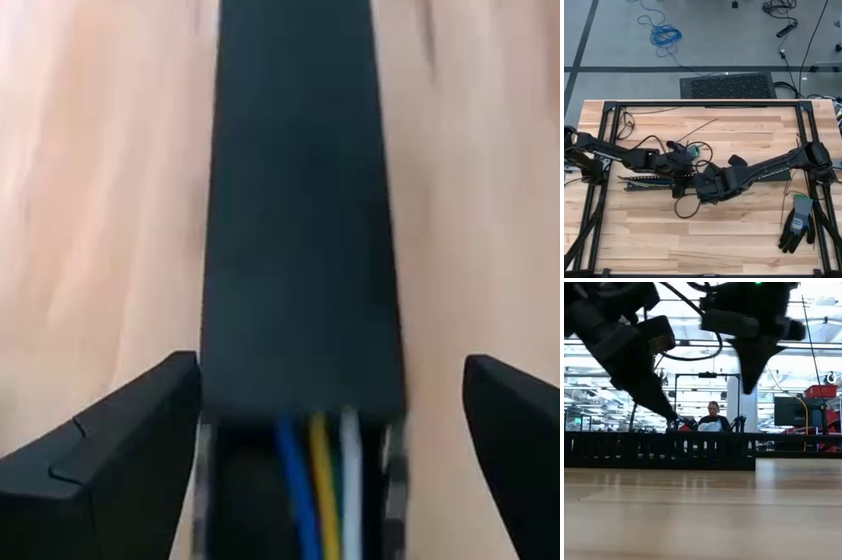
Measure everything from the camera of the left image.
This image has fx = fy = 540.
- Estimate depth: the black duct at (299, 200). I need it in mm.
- Approx. 163 millimeters
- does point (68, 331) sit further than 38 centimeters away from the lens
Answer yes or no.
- No
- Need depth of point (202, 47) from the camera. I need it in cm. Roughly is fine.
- Approx. 24 centimeters
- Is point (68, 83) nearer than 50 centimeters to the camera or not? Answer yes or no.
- Yes
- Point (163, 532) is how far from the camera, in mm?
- Approx. 83 millimeters
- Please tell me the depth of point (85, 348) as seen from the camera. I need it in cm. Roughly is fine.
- Approx. 18 centimeters
